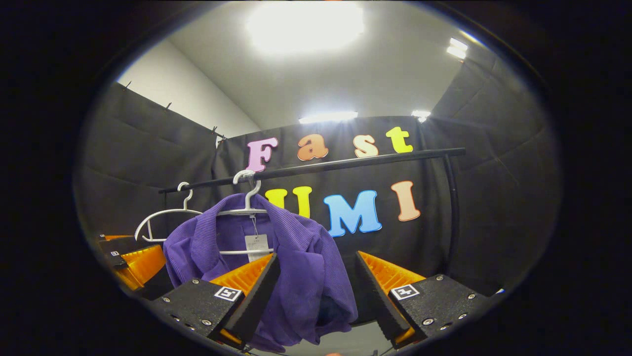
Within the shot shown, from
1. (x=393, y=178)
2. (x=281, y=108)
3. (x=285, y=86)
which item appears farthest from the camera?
(x=281, y=108)

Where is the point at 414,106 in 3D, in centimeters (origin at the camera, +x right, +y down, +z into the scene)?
(183.3, -159.0, 221.1)

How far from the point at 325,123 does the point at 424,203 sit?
39.54 inches

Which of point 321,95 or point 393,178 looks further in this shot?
point 321,95

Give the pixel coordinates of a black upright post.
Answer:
(453, 212)

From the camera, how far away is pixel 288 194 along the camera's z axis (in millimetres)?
1038

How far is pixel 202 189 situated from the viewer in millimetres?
980

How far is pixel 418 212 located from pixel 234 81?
2.63 m

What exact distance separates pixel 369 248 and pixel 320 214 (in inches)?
15.59

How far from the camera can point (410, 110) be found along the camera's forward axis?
7.654ft

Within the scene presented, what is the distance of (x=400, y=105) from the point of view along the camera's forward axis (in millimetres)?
2254

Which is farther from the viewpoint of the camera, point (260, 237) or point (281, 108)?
point (281, 108)

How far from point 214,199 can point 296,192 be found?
2.257ft

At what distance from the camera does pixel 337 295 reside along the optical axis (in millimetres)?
295

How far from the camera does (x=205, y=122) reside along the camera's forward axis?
1.51 m

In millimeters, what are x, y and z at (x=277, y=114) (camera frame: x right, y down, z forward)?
(-699, -1337, 2504)

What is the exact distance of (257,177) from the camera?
0.31m

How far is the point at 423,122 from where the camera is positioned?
37.85 inches
